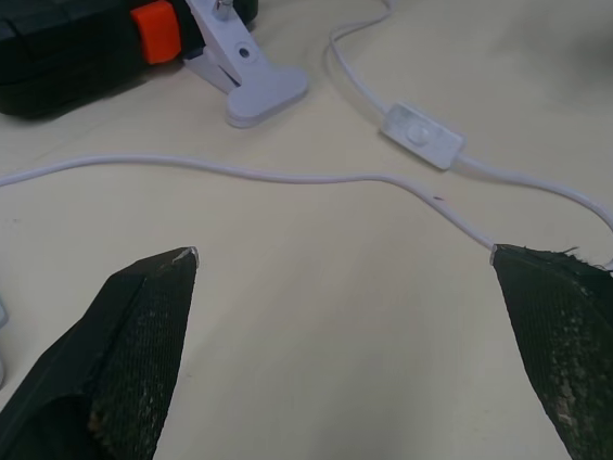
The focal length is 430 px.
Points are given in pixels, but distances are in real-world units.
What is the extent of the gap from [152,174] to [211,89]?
9.7cm

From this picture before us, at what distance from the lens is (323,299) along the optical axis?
223 millimetres

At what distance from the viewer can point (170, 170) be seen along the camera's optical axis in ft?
0.905

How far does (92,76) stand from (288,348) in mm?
237

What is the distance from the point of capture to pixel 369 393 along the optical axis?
0.632 ft

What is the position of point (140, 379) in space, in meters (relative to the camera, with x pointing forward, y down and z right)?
(0.070, 0.024, -0.027)

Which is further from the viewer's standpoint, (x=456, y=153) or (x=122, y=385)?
(x=456, y=153)

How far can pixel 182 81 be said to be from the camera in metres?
0.336

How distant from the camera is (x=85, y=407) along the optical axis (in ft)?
0.186

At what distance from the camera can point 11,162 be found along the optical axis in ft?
0.905

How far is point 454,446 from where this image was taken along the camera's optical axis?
0.177 meters

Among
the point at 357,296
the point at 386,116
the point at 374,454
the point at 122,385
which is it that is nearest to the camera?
the point at 122,385

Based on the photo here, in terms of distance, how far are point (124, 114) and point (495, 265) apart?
289 millimetres

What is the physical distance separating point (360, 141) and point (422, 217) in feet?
0.248

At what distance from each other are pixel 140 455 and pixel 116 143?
0.262 m

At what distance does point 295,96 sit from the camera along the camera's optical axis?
1.031 ft

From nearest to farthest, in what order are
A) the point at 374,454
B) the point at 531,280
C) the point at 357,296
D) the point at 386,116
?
1. the point at 531,280
2. the point at 374,454
3. the point at 357,296
4. the point at 386,116

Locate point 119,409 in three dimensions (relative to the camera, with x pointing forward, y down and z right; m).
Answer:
(0.063, 0.026, -0.027)

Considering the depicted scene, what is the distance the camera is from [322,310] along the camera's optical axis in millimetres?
219

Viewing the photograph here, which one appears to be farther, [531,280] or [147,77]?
[147,77]

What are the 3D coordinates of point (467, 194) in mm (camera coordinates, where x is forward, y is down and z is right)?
(272, -23, 103)

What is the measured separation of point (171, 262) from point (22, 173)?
9.47 inches

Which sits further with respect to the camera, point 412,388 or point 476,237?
point 476,237
